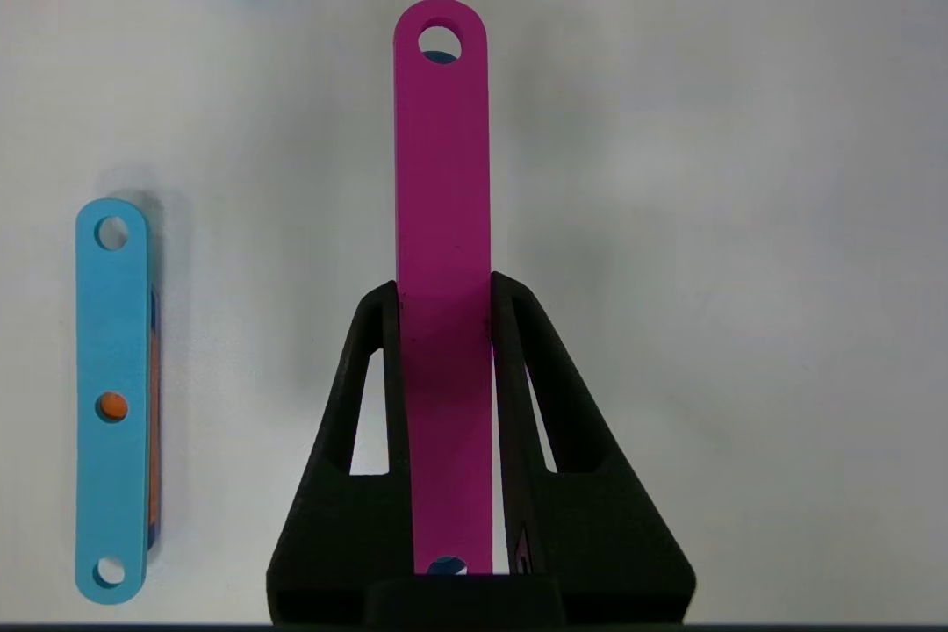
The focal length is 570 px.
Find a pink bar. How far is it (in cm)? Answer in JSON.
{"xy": [444, 175], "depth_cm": 12.2}
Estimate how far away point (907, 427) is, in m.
0.183
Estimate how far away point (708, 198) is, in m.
0.176
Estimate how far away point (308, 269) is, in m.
0.174
